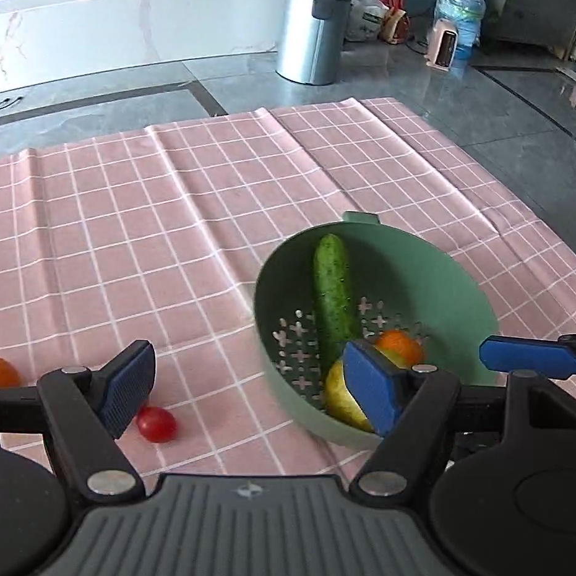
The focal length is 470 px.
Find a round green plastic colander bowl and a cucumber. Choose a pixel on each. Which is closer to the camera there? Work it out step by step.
Round green plastic colander bowl: pixel (406, 282), depth ≈ 39.9 cm
Cucumber: pixel (337, 323), depth ≈ 34.1 cm
Comparison: 34.1 < 39.9
Closer to the camera: cucumber
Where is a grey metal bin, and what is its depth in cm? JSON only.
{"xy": [316, 19], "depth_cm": 149.2}
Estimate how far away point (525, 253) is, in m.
0.502
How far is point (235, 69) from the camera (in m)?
1.712
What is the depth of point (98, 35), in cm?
149.9
